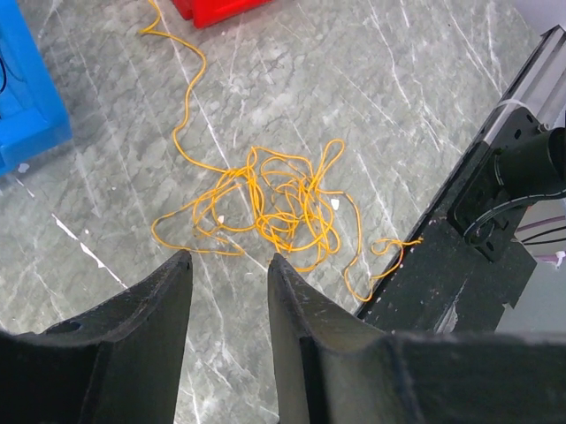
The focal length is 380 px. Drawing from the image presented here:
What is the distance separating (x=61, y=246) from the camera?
0.795 feet

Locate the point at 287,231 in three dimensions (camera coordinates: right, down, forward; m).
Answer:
(0.003, 0.016, 0.315)

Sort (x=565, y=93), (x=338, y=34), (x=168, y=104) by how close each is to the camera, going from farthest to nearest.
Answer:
1. (x=565, y=93)
2. (x=338, y=34)
3. (x=168, y=104)

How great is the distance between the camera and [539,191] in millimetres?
388

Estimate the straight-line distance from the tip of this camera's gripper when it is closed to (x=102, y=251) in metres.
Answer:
0.148

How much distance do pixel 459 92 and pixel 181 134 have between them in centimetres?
32.6

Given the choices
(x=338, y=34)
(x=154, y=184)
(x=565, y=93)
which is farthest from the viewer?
(x=565, y=93)

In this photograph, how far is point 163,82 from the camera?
0.990 feet

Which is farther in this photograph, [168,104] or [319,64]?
[319,64]

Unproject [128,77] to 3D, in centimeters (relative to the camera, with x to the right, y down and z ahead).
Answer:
(-12.2, -10.7, 29.1)

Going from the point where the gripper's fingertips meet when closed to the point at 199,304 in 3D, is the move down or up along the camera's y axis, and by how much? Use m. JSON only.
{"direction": "down", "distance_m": 0.049}

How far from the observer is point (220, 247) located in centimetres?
28.9

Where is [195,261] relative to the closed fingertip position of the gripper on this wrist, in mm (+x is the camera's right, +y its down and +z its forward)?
(-44, 19, 131)

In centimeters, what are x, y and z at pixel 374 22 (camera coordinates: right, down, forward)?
(9.7, -20.4, 42.2)

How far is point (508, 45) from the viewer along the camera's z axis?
515 mm

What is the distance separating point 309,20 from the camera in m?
0.383

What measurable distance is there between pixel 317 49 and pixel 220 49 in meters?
0.101

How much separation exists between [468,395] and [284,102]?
1.098 feet

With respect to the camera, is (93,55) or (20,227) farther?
(93,55)

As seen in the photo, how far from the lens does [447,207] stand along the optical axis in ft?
1.300

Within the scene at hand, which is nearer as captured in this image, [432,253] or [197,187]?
[197,187]

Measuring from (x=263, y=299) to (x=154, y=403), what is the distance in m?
0.209

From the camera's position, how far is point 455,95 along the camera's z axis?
0.446m

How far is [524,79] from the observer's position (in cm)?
50.8

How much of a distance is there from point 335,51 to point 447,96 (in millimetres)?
144

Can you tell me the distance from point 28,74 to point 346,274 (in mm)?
265

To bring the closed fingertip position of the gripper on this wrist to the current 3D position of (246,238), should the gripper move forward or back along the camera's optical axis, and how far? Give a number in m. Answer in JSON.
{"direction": "forward", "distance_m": 0.152}
